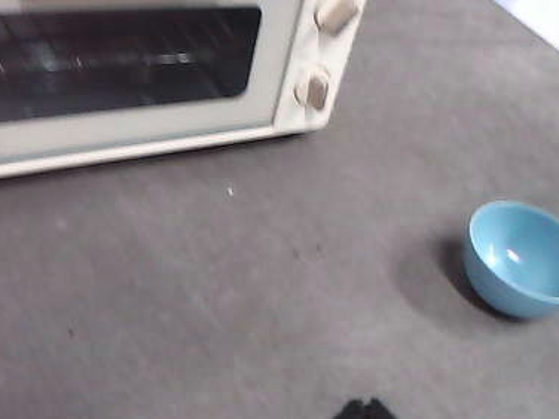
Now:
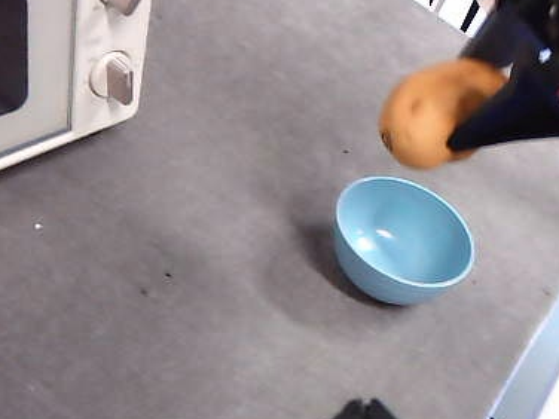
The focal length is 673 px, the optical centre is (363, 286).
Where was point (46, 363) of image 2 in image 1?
[210, 285]
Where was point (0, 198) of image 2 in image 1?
[209, 166]
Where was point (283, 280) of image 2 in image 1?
[412, 274]
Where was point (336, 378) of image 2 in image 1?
[438, 360]
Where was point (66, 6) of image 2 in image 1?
[287, 21]
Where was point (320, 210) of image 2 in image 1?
[460, 229]
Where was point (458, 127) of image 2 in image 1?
moved
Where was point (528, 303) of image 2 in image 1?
out of view
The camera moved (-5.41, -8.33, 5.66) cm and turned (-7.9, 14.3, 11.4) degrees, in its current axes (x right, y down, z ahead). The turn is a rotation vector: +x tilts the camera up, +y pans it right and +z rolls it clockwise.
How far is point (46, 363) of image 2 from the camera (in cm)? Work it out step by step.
Same point in image 1: (210, 285)
Lens distortion: small
With the camera's turn undone = (210, 285) rotated by (7.9, -14.3, -11.4) degrees = (11, 239)
Parallax in y = 239 - 363 = -124 px
Pixels from centre = 239 - 286 = -47 px
Depth = (focal length · move down - pixels from centre · move ahead) / parallax = (673 · (-8.33) - (-47) · 5.66) / (-124) = (-5606.09 - (-266.02)) / (-124) = -5340.07 / (-124) = 43.1 cm
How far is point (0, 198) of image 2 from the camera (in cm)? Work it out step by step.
Same point in image 1: (209, 166)
Lens distortion: small
With the camera's turn undone = (209, 166) rotated by (7.9, -14.3, -11.4) degrees = (-26, 106)
Parallax in y = 106 - 198 = -92 px
Pixels from centre = 106 - 286 = -180 px
Depth = (focal length · move down - pixels from centre · move ahead) / parallax = (673 · (-8.33) - (-180) · 5.66) / (-92) = (-5606.09 - (-1018.8)) / (-92) = -4587.29 / (-92) = 49.9 cm
